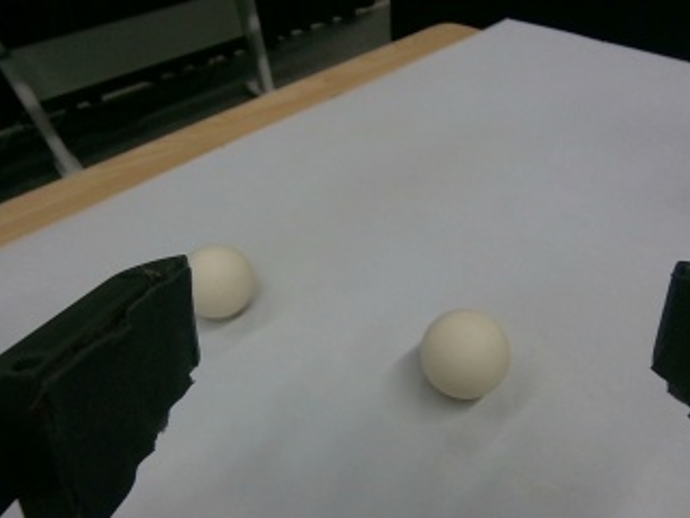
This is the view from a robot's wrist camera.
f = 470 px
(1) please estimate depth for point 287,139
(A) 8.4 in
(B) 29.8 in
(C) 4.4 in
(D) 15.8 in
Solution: D
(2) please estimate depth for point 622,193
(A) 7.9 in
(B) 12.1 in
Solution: B
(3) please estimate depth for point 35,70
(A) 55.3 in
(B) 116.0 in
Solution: A
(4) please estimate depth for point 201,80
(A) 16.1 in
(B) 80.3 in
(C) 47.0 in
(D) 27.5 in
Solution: B
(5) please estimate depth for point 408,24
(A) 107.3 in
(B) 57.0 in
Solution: B
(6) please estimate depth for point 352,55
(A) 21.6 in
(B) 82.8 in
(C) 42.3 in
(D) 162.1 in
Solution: B
